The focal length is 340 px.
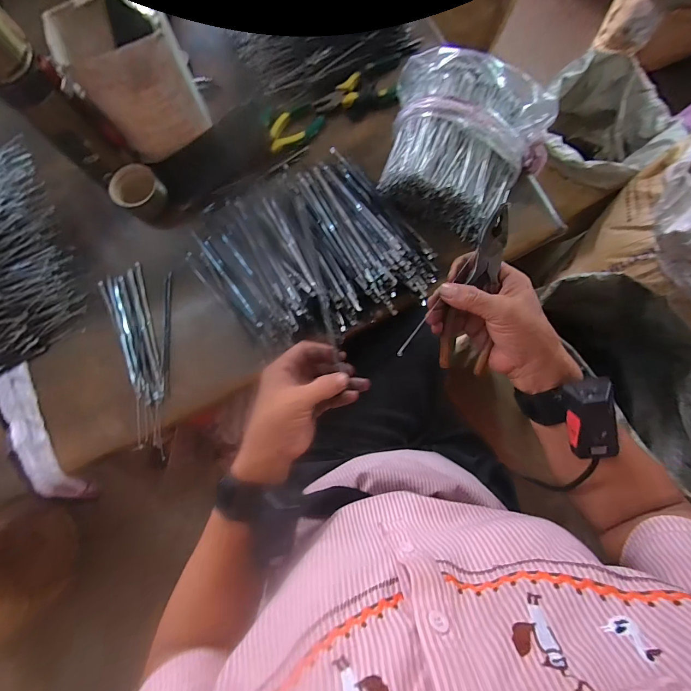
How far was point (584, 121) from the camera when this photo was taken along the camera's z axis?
931mm

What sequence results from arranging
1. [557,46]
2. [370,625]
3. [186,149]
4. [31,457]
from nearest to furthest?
1. [370,625]
2. [31,457]
3. [186,149]
4. [557,46]

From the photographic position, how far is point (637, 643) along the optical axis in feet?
0.56

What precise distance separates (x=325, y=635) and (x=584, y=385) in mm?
249

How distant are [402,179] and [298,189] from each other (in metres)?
0.14

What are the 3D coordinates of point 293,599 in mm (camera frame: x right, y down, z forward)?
(-34, 168, 227)

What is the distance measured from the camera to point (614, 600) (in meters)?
0.19

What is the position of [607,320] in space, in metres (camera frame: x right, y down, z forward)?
(0.536, -0.051, 0.704)

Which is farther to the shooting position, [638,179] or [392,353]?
[638,179]

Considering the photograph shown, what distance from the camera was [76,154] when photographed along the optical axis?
43.7 centimetres

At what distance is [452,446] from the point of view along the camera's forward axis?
487 mm

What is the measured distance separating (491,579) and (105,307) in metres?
0.55

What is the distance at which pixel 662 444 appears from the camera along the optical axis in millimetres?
646

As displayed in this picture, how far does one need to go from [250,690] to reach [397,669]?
8.7 cm

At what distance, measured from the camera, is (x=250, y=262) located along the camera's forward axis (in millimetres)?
470

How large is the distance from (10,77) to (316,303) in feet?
1.22

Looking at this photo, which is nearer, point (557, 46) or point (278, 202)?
point (278, 202)

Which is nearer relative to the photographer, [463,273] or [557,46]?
[463,273]

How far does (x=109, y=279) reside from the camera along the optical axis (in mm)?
506

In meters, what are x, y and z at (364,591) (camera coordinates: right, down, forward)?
(0.012, 0.158, 0.221)

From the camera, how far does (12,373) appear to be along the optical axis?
480 millimetres

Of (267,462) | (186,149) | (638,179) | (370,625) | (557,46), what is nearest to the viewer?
(370,625)

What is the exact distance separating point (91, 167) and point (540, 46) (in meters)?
1.74
